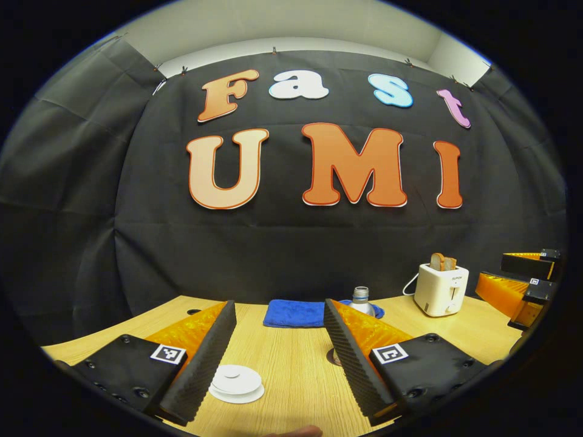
The depth of the folded blue towel @ 294,314 is 53.2 centimetres.
The distance separating the wooden table @ 288,364 and the folded blue towel @ 294,314 is roughly 23.4 centimetres.
From the viewpoint of this photo, the wooden table @ 288,364 is 29.8 centimetres away.
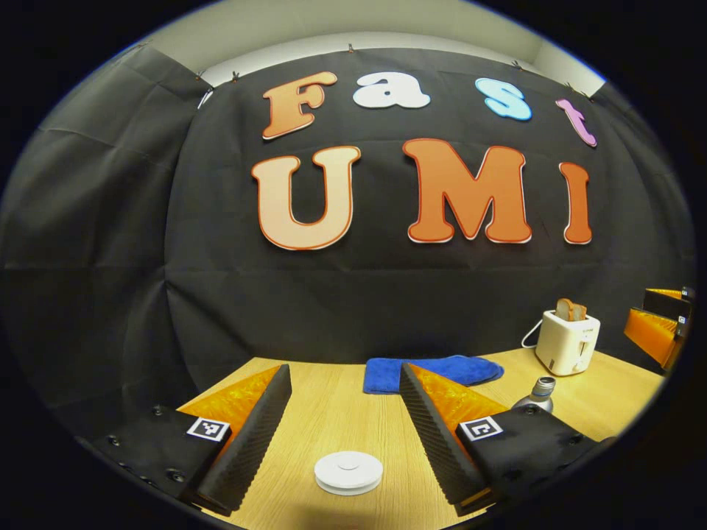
The depth of the point at 529,242 is 51.7 centimetres.
The distance separating the point at 500,242 and the wooden table @ 325,412 is roughly 63.4 centimetres.
From the viewpoint of this photo, the wooden table @ 325,412 is 41.9 centimetres away.
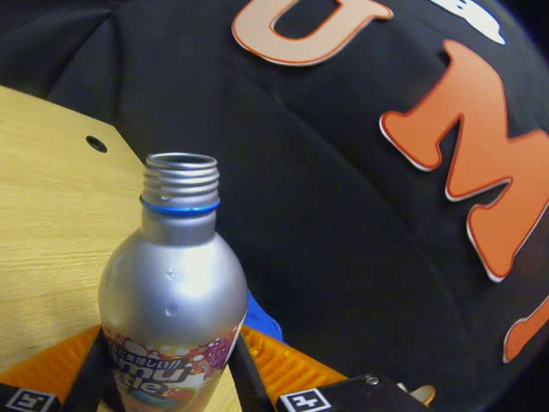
The depth of the point at 300,215 is 41.9 centimetres.
The distance separating the point at 290,371 and the point at 332,252 is roughly 31.3 centimetres.
From the viewpoint of this photo, the point at 346,102 is 39.4 centimetres away.
